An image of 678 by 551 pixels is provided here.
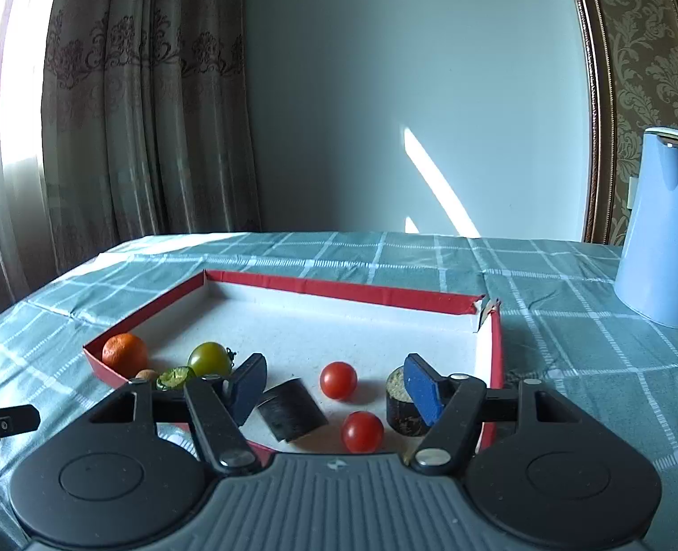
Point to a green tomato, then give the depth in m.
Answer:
(210, 359), 0.226 m

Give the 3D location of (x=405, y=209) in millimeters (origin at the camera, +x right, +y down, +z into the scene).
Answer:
(220, -221, 1086)

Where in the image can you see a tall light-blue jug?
(659, 232)

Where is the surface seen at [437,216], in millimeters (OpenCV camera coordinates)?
(319, -192, 1038)

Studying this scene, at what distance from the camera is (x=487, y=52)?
0.75 m

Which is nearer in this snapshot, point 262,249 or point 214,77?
point 262,249

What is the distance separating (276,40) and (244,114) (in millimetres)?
331

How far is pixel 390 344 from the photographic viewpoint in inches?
10.98

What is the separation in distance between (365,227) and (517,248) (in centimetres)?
72.3

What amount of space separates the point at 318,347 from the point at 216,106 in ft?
3.71

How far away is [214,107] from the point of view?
1063mm

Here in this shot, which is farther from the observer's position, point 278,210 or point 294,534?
point 278,210

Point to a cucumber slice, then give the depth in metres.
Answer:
[174, 378], 0.204 metres

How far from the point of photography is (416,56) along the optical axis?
86.4cm

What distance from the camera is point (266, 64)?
109.6 cm

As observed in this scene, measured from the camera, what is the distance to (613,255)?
45.8 centimetres

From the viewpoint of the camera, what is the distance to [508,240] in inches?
21.09

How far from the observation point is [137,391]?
7.6 centimetres

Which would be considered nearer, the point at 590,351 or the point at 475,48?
the point at 590,351

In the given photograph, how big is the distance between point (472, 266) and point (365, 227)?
30.26 inches

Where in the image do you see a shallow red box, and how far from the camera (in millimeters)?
[339,288], 325 millimeters
